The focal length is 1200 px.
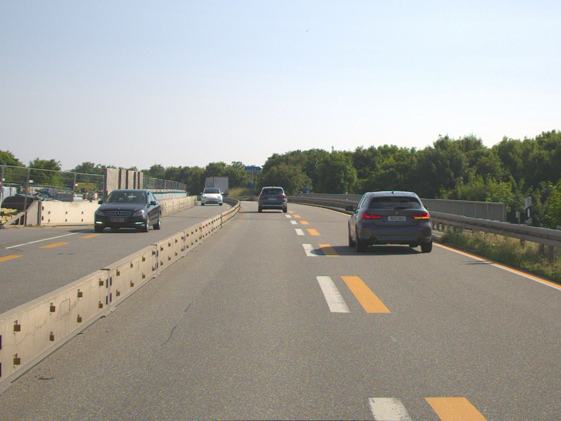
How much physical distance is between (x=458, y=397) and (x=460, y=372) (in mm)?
1154

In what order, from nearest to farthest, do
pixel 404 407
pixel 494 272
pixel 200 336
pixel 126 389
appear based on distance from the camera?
pixel 404 407, pixel 126 389, pixel 200 336, pixel 494 272

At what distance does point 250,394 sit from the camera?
9044mm

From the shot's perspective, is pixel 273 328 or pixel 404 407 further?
pixel 273 328

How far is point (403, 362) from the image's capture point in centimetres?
1066

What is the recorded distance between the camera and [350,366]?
34.4 ft

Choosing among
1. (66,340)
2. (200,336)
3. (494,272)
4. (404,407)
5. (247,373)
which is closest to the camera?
(404,407)

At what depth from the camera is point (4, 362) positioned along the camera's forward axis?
8.68m

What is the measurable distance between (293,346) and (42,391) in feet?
10.9

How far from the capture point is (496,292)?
1765 centimetres

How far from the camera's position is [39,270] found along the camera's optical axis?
71.3 ft

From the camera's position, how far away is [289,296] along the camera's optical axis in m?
17.1

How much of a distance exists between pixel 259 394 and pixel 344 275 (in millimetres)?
11928

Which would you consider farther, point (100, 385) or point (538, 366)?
point (538, 366)

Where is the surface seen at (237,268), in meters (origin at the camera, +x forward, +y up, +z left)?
(22.60, -1.08, 0.80)

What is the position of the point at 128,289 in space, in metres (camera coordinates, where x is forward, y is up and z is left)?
(15.44, -1.01, 1.96)

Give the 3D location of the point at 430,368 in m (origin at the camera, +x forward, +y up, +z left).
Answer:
(10.53, -1.37, -1.31)

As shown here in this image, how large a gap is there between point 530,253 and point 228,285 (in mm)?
8258

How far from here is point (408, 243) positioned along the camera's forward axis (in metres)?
27.1

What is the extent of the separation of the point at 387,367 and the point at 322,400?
1.78 m

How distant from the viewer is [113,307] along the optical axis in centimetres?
1356

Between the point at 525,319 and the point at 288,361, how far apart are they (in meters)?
4.39

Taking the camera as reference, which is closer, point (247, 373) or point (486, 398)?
point (486, 398)
